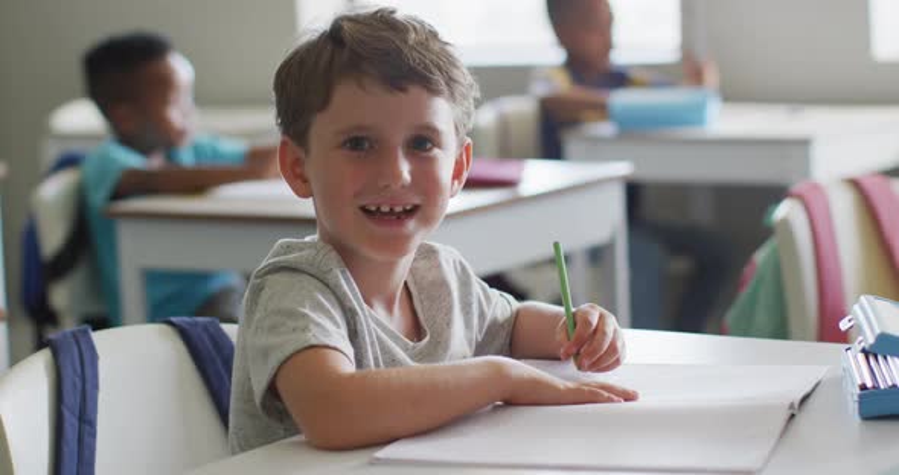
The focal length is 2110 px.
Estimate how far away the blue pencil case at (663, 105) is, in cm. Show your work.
Endpoints: (607, 108), (719, 105)
Physical span ≈ 25.0 cm
Span in pixels = √((719 - 607)² + (108 - 105)²) = 112 px
Distance from the camera = focal length · physical span / span in pixels = 2110 · 25.0 / 112 = 471.0 cm
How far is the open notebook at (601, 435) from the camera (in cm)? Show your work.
Endpoints: (384, 446), (770, 455)
Physical span ≈ 28.2 cm
Span in pixels = √((770 - 384)² + (455 - 446)²) = 386 px
Distance from the camera = focal length · physical span / span in pixels = 2110 · 28.2 / 386 = 154.2 cm
